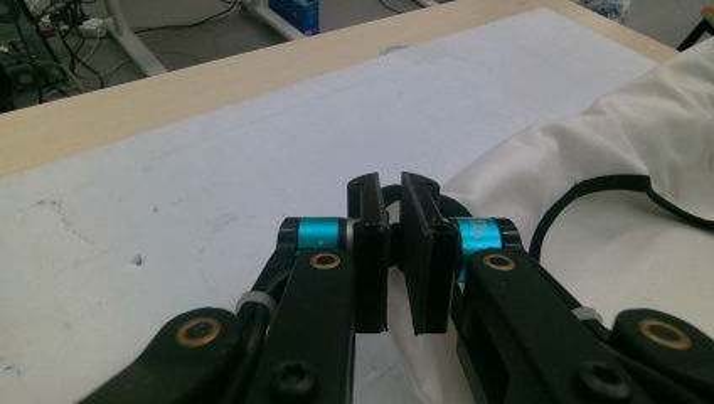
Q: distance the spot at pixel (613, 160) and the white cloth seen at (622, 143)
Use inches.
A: 0.5 inches
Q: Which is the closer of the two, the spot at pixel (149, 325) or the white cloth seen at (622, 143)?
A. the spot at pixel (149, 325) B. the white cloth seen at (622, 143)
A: A
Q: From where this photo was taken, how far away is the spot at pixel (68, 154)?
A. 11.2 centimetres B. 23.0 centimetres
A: B
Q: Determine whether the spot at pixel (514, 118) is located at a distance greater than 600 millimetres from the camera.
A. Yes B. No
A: B
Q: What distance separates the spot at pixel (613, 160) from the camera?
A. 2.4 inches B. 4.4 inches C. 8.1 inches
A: C
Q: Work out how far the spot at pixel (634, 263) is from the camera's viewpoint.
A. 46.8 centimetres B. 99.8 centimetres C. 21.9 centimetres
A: C
